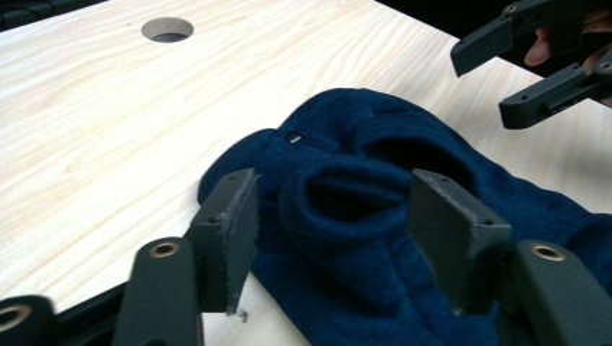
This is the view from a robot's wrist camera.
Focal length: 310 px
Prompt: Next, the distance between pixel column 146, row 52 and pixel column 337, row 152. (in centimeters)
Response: 21.1

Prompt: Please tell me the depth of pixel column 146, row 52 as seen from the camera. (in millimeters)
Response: 289

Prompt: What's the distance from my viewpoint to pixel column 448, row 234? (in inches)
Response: 3.2

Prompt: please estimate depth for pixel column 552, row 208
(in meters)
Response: 0.228

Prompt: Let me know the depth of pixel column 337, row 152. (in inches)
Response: 8.2

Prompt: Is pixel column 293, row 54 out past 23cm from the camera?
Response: yep

